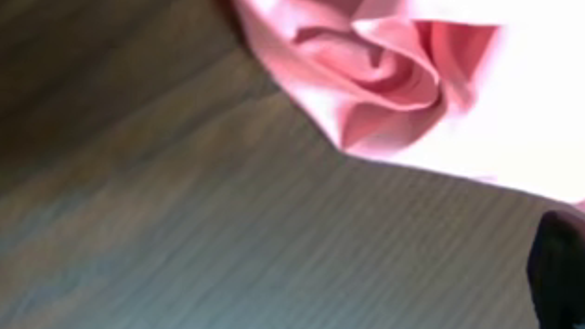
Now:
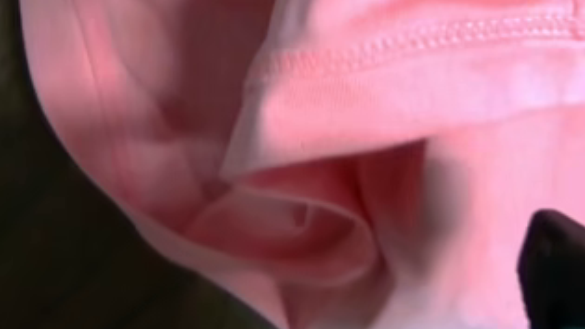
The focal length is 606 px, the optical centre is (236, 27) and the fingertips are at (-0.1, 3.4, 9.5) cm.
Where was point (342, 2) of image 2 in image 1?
out of view
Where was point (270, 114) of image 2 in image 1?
out of view
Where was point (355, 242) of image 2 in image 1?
[414, 85]
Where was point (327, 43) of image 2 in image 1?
out of view
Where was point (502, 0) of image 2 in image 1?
out of view
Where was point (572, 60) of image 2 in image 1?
out of view
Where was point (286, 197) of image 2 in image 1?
[380, 39]
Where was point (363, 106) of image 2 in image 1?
out of view
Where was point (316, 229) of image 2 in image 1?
[384, 70]
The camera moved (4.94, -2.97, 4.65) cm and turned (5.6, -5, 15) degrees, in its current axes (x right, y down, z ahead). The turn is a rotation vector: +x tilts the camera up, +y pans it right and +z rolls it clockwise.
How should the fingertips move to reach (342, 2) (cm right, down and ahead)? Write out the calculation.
Match in image 1: out of view, so can't triangulate
Depth ≈ 11.8 cm
Right of the camera = (x - centre x) × depth / focal length = (342 - 236) × 11.8 / 606 = 2.1 cm
Down from the camera = (y - centre y) × depth / focal length = (2 - 27) × 11.8 / 606 = -0.5 cm
From the fingertips = (right, down, depth) - fingertips = (2.1, -0.5, 11.8) - (-0.1, 3.4, 9.5) = (2.2, -3.9, 2.3) cm
Is that point where the fingertips would close? no
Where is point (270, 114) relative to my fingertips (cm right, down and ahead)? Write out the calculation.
Match in image 1: out of view, so can't triangulate
Depth ≈ 11.5 cm
Right of the camera = (x - centre x) × depth / focal length = (270 - 236) × 11.5 / 606 = 0.6 cm
Down from the camera = (y - centre y) × depth / focal length = (114 - 27) × 11.5 / 606 = 1.7 cm
From the fingertips = (right, down, depth) - fingertips = (0.6, 1.7, 11.5) - (-0.1, 3.4, 9.5) = (0.7, -1.7, 2.0) cm
Is that point where the fingertips would close? no
